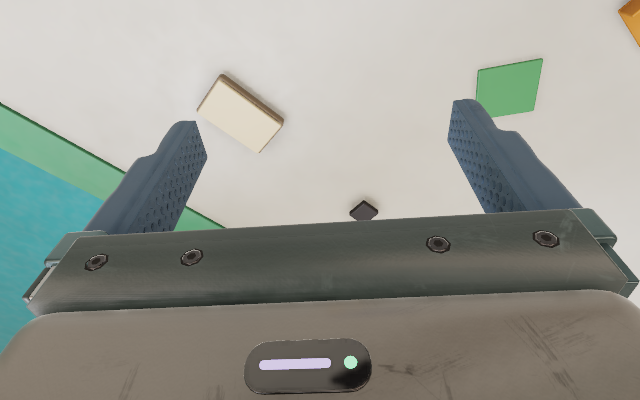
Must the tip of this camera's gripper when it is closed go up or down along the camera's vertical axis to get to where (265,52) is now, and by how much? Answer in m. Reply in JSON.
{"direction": "up", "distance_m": 0.111}

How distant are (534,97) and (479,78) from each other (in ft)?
0.21

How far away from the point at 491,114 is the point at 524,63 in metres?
0.06

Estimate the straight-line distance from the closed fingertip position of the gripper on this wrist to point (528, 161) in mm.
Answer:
83

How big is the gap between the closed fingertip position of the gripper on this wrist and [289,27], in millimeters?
216

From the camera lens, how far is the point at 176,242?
0.08 metres

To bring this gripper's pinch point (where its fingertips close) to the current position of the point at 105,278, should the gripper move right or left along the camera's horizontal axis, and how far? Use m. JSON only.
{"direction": "left", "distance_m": 0.045}

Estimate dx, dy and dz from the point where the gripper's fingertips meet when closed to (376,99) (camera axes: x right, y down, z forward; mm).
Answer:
(57, -74, 213)

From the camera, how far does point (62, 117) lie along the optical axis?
395 mm

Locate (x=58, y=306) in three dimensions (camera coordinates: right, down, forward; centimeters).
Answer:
(-5.0, 2.0, 6.8)

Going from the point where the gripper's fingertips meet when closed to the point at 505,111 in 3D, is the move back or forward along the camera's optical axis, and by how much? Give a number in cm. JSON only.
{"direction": "forward", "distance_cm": 21.3}

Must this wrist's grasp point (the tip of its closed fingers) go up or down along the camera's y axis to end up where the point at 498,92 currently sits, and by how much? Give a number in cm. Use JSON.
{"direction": "up", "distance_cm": 7.7}

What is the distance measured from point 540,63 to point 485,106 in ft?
0.19

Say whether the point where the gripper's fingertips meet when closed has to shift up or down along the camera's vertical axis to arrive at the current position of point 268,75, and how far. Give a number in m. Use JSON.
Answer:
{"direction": "up", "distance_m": 0.094}

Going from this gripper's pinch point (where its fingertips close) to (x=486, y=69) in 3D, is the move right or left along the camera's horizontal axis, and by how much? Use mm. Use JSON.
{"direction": "right", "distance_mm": 160}

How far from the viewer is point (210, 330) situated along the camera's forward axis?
60 millimetres

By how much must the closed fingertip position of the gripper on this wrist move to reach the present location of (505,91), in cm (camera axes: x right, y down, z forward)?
(18.5, -7.8, 20.0)

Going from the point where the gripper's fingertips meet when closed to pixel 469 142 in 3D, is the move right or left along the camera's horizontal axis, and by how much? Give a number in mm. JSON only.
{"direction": "right", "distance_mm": 54}

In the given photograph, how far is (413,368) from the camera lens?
0.05 metres

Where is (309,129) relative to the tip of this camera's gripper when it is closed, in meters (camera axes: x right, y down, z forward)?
(-0.013, -0.047, 0.236)
